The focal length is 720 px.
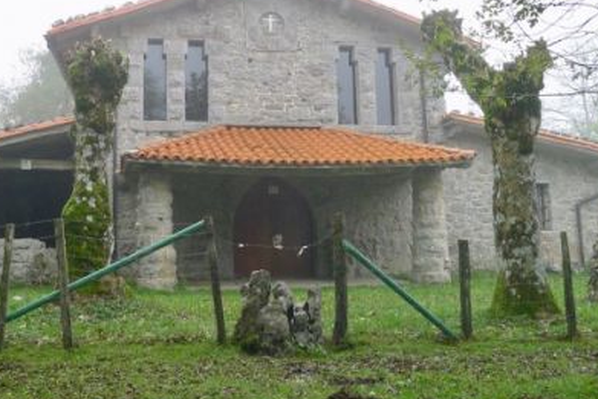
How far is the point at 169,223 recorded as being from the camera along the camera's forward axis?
14.2 meters

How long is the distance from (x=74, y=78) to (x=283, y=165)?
4.72 meters

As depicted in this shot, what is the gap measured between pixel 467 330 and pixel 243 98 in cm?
1025

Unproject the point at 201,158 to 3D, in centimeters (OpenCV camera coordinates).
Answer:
(-195, -82, 1408)

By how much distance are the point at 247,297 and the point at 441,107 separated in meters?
12.3

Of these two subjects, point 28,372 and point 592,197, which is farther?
point 592,197

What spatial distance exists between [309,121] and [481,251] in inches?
212

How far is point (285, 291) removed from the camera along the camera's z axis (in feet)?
26.0

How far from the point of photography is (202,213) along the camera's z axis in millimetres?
16447

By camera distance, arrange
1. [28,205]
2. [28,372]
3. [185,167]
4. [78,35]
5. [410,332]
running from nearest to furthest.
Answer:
[28,372]
[410,332]
[185,167]
[78,35]
[28,205]

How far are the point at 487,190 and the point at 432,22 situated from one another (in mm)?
7356

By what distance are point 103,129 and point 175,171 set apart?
136 inches

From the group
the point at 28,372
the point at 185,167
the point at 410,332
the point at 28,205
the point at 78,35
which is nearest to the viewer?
the point at 28,372

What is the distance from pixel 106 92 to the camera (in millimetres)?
11739

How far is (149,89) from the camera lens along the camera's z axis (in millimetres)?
17095

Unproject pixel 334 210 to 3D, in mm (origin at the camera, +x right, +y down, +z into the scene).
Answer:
(829, 244, 17329)

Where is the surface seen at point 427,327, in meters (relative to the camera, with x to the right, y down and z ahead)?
(1.60, 1.60, 9.29)

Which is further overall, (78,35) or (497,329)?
(78,35)

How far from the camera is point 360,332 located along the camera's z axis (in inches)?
349

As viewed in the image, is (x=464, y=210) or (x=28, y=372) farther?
(x=464, y=210)

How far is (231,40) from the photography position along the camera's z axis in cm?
1746

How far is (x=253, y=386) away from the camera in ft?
20.6

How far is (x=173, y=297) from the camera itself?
12.7 m
